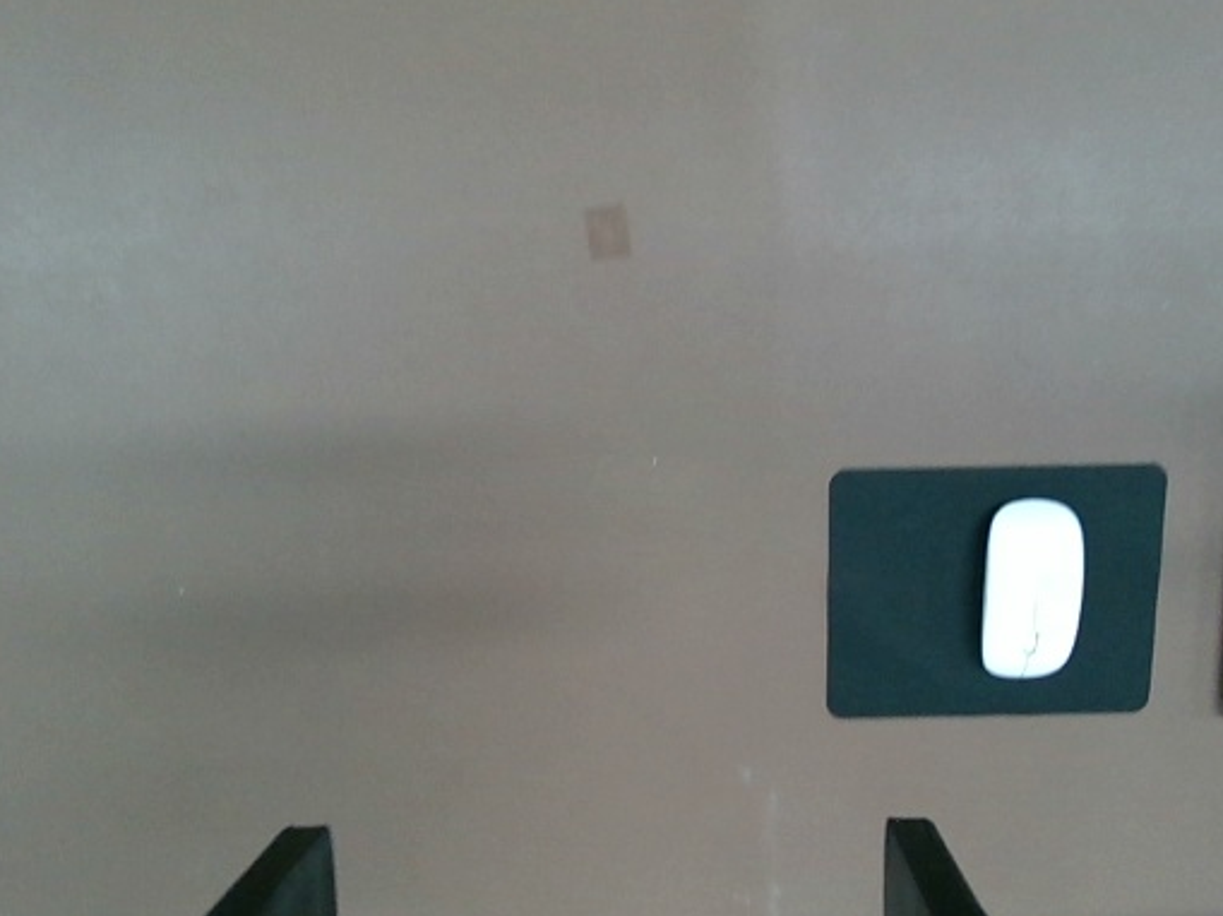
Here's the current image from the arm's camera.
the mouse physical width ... 6cm
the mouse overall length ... 11cm
